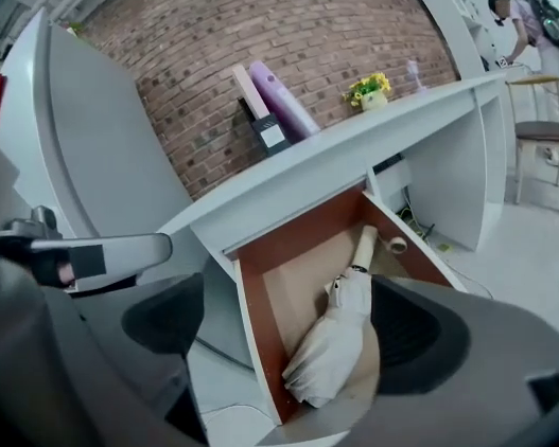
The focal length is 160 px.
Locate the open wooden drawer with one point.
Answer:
(246, 328)

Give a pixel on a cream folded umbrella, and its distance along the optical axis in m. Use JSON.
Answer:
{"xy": [336, 343], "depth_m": 0.220}

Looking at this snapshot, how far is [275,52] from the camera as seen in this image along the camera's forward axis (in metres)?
0.54

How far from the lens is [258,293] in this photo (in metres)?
0.32

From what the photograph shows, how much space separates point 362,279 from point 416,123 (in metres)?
0.34

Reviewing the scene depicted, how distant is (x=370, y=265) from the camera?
1.000 ft

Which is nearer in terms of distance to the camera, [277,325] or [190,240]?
[277,325]

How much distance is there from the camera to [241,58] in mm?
536

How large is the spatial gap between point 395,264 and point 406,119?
11.57 inches

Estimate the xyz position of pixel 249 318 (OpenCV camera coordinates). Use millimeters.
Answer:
(-47, 153, 242)

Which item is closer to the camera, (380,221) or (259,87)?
(380,221)

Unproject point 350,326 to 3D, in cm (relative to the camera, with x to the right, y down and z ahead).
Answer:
(11.2, 17.1, 23.0)

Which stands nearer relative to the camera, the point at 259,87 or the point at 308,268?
the point at 308,268

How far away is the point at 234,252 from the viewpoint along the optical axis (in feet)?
1.00

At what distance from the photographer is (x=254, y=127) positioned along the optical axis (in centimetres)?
46.1

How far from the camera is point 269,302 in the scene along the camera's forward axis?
0.34 meters

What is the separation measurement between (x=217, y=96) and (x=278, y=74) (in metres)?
0.33

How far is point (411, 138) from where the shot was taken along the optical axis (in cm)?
24.3

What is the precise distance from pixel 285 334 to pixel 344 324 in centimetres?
12.6
